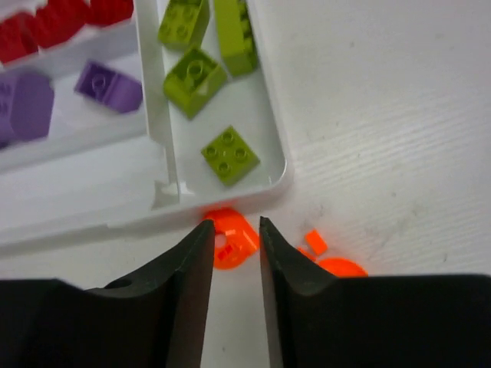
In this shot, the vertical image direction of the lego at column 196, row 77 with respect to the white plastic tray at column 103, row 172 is up.
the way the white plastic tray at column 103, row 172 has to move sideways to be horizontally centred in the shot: right.
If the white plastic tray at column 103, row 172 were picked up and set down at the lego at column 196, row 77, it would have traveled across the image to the right.
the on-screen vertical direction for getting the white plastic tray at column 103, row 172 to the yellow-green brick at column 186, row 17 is up
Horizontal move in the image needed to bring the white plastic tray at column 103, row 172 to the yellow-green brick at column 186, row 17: right.
